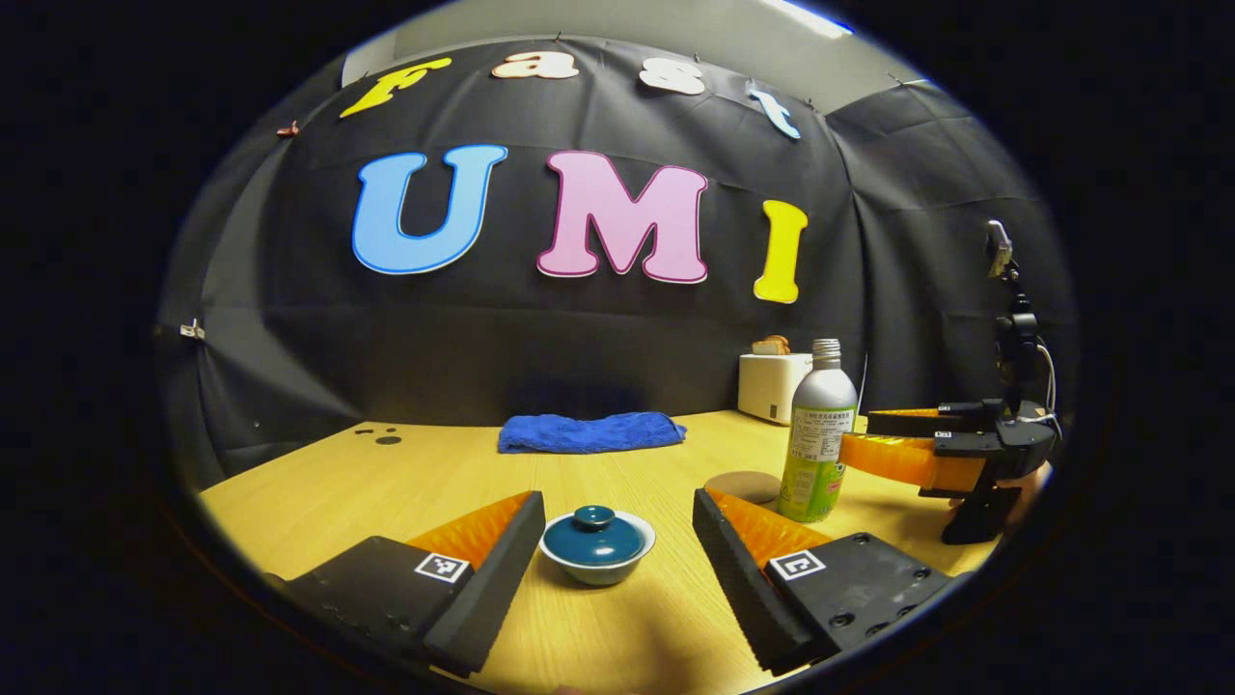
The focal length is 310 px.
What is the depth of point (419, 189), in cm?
44.8
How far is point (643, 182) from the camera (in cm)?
57.0
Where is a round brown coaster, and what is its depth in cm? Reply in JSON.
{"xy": [742, 486], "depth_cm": 31.0}
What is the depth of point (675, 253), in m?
0.612
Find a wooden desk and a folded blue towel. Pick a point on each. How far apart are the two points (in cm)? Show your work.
Wooden desk: at (617, 463), depth ~ 42.9 cm
Folded blue towel: at (590, 432), depth ~ 54.4 cm
Offset in the image plane ~ 5.3 cm
Depth offset = 54.4 - 42.9 = 11.5 cm
Total distance = sqrt(offset in the image plane**2 + depth offset**2) = sqrt(5.3**2 + 11.5**2) = 12.7 cm
